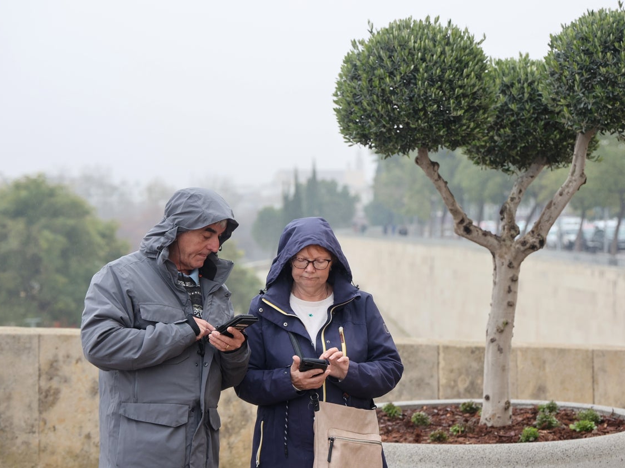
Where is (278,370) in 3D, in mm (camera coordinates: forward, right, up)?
(2830, -125, -508)

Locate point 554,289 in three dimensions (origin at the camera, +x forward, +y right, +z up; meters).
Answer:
(26.22, 8.33, -1.91)

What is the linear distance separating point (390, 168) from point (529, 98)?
6613 centimetres

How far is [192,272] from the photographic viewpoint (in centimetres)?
291

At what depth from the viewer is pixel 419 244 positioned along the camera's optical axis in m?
44.3

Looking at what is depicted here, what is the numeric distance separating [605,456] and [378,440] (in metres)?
1.37

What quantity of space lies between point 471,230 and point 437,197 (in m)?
58.1

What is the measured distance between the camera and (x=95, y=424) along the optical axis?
5.09m

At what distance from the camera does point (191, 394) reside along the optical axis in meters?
2.67

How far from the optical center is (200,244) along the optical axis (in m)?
2.84

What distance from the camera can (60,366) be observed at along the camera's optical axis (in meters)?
5.04

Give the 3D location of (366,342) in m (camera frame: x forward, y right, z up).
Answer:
(2.97, 0.21, -0.42)

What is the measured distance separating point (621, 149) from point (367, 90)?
104ft

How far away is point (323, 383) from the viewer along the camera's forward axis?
280 centimetres

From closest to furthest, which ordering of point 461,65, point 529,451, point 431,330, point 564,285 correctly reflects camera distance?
1. point 529,451
2. point 461,65
3. point 564,285
4. point 431,330

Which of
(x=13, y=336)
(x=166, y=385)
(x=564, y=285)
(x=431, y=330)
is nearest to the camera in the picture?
(x=166, y=385)

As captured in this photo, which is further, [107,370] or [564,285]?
[564,285]

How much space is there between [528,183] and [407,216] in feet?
218

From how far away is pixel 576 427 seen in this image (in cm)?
401

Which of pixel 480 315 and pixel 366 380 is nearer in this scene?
pixel 366 380

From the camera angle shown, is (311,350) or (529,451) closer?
(311,350)

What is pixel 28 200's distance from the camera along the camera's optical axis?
56.0 m

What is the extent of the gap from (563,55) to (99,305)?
2813 millimetres
